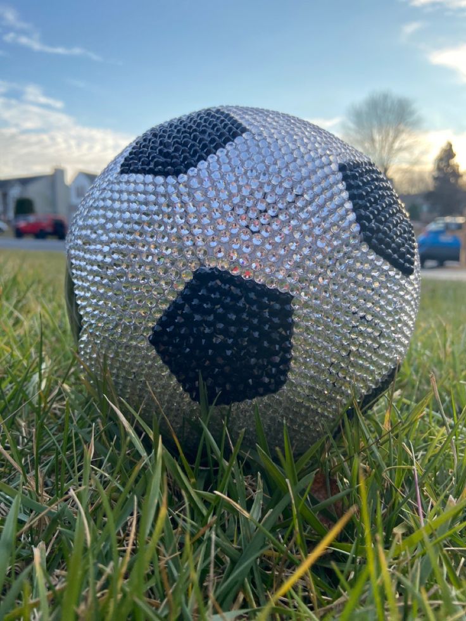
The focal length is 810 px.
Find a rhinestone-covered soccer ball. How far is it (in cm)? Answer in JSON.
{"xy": [244, 273], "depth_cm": 50.1}
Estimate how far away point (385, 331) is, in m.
0.506
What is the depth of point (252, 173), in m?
0.503
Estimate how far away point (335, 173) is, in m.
0.506
